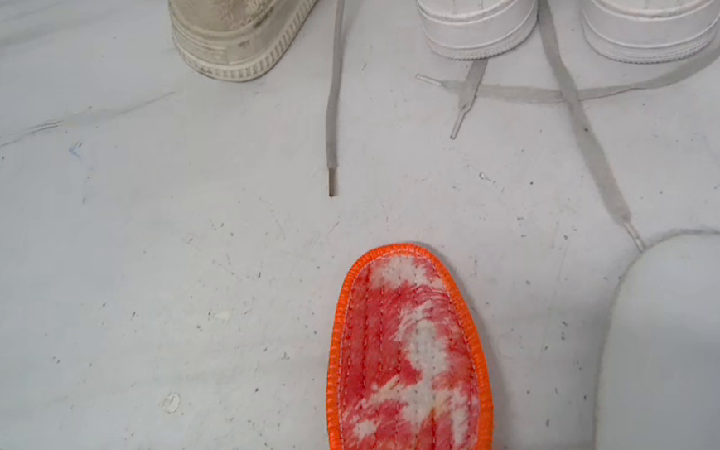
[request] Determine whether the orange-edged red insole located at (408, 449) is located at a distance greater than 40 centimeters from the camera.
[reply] no
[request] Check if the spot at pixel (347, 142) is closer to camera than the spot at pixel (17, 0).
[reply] yes
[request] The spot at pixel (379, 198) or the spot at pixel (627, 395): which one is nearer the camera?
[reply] That would be the spot at pixel (627, 395).
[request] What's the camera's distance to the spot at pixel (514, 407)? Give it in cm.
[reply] Around 25 centimeters.
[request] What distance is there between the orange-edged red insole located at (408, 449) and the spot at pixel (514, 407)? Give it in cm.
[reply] It comes to 5 centimeters.
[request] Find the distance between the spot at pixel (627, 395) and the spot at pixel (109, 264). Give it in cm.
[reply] About 31 centimeters apart.
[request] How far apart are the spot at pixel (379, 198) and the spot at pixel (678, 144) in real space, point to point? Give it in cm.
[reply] I'd say 16 centimeters.
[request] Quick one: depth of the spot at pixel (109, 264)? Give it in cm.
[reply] Its depth is about 37 centimeters.
